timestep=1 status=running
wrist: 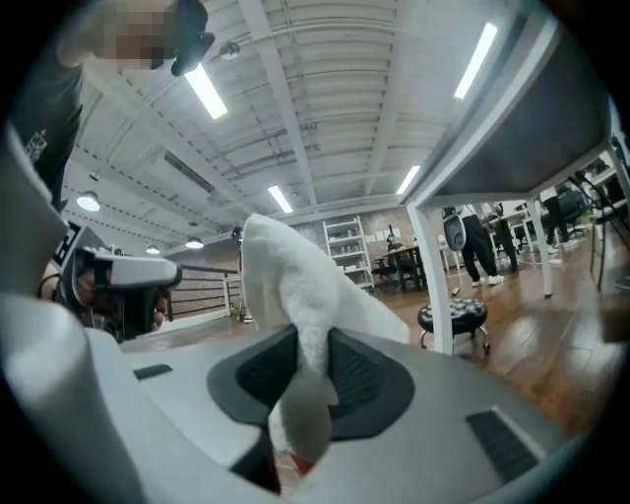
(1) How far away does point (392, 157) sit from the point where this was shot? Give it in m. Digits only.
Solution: 2.94
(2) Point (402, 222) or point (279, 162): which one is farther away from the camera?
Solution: point (402, 222)
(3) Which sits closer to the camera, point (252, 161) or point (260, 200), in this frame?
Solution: point (252, 161)
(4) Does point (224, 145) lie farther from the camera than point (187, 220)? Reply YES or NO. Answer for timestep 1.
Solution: NO
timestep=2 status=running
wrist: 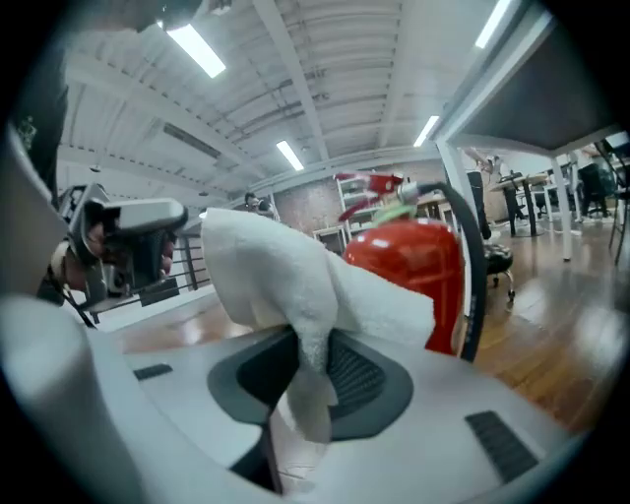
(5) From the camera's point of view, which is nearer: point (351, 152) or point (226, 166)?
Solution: point (226, 166)
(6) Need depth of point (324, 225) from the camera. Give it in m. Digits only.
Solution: 4.28
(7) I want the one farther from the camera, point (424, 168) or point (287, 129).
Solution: point (424, 168)
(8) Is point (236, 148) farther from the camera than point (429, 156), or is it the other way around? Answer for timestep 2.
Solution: point (429, 156)
